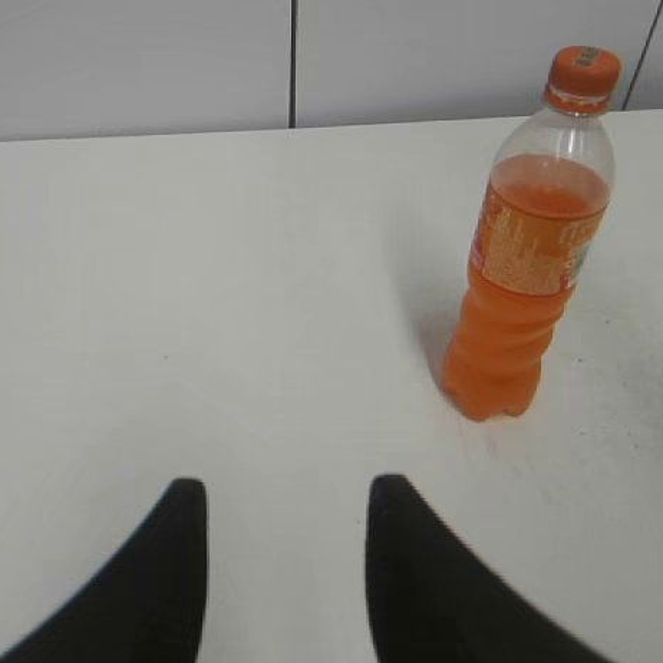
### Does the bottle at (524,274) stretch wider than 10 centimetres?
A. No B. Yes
A

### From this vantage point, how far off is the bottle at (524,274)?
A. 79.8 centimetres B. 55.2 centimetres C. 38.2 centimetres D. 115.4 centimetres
C

